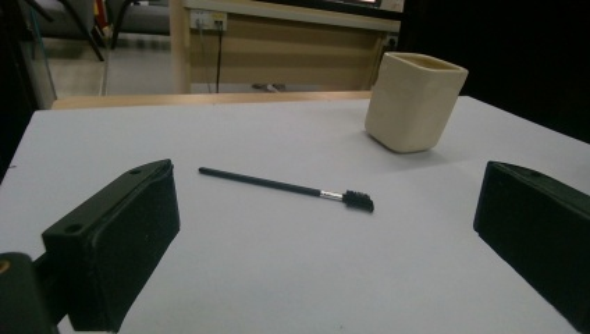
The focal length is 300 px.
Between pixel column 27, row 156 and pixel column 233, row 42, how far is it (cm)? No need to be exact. approx. 140 cm
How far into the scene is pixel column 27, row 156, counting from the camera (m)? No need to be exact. approx. 0.27 m
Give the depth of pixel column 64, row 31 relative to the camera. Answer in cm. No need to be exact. approx. 245 cm
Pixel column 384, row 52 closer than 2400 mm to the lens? yes
